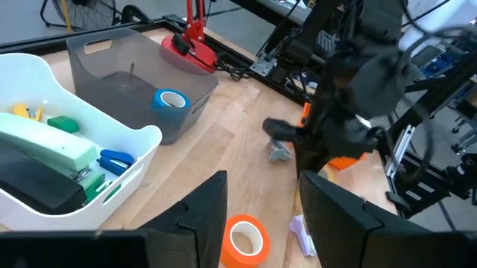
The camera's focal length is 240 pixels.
(1) Left of the end effector or right of it, where's the glossy stapler at (45, 152)?
Solution: left
(2) Would the gripper still be short of the glossy stapler at (45, 152) after advancing 30 centimeters in the direction it points?
Solution: no
